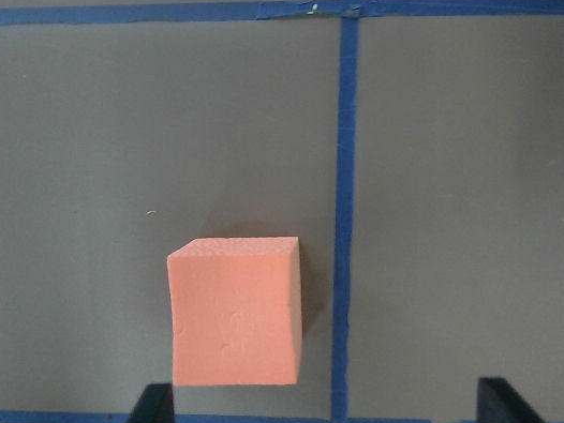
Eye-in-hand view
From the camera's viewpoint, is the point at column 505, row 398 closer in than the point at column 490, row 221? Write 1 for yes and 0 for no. 1
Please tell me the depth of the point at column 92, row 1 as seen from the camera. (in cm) Approximately 27.5 centimetres
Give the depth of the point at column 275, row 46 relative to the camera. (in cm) Approximately 27.3 centimetres
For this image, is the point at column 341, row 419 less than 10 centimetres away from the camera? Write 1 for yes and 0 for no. 0
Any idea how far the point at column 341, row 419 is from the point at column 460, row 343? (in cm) Approximately 8.3 centimetres
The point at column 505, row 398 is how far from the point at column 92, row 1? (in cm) Approximately 27.4 centimetres
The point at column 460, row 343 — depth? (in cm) Approximately 28.4 centimetres
